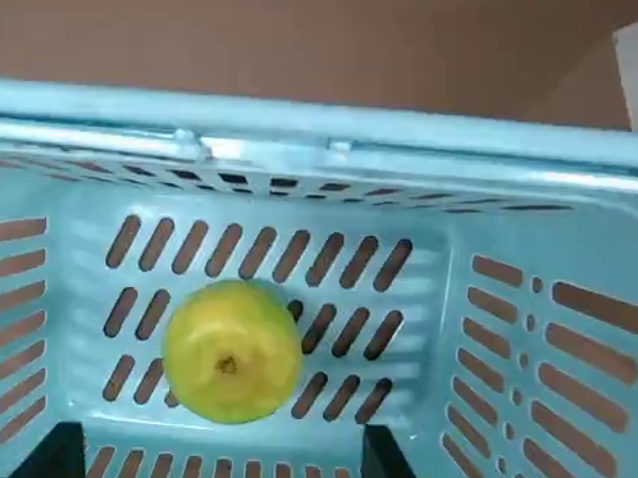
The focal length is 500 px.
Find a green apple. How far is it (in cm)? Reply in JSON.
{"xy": [229, 350], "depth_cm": 26.7}
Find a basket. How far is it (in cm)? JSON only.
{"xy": [557, 369], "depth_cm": 22.0}
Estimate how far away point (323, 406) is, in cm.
33.8
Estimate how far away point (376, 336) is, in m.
0.329
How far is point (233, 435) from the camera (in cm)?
34.0
